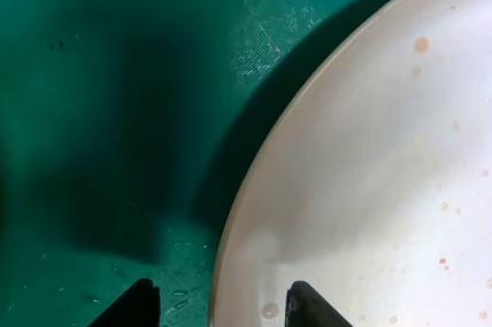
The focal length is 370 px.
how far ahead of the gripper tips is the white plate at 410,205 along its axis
1.4 centimetres
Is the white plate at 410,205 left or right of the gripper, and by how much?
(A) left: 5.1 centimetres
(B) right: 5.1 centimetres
(B)
